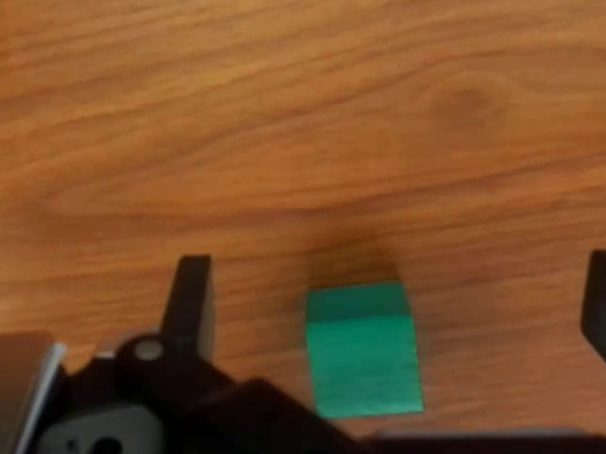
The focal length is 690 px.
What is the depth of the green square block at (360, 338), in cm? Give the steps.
Real size ≈ 3.8 cm
Opposite edges: (355, 286), (369, 416)
Apparent size = √((369 − 355)² + (416 − 286)²) = 131 px
Distance from the camera = focal length × real size ÷ apparent size = 690 × 3.8 ÷ 131 = 20.0 cm
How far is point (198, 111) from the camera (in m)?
0.21
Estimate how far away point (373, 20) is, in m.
0.20
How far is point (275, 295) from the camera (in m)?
0.22
